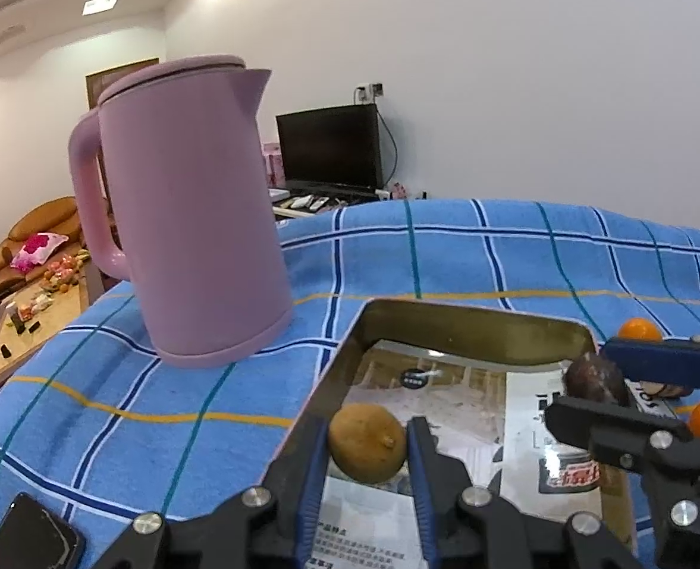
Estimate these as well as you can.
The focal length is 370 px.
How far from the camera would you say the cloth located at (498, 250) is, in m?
Close to 0.346 m.
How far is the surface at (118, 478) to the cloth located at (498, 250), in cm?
Just about 37.6 cm.
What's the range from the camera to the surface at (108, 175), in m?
It's about 0.216 m away.
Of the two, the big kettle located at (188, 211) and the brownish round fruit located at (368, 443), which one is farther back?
The big kettle is more distant.
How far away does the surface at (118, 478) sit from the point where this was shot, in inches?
It's 6.5 in away.
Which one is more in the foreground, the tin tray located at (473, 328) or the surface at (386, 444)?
The surface at (386, 444) sits closer.
